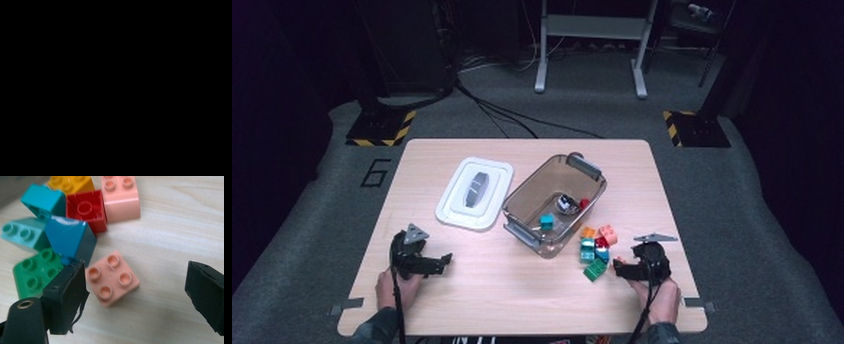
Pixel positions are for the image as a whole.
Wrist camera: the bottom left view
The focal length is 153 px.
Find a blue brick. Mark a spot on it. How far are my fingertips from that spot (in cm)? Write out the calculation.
Where the fingertips would meet: at (134, 268), depth ~ 11.2 cm
Blue brick: at (68, 239), depth ~ 11.1 cm
Ahead = object depth - fingertip depth = 11.1 - 11.2 = -0.1 cm
Right of the fingertips ~ -4.8 cm
Down from the fingertips ~ -2.2 cm
Straight-line distance = sqrt(ahead**2 + right**2 + down**2) = sqrt((-0.1)**2 + (-4.8)**2 + (-2.2)**2) = 5.3 cm
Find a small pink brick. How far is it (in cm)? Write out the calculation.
Position in the image: (112, 277)
Edges: (91, 291), (129, 266)
Size in pixels = sqrt((129 - 91)**2 + (291 - 266)**2) = 45 px
Real size ~ 3.3 cm
Distance = focal length * real size / size in pixels = 153 * 3.3 / 45 = 11.2 cm
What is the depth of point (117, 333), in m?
0.12
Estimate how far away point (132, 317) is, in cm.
12.1
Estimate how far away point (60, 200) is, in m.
0.13
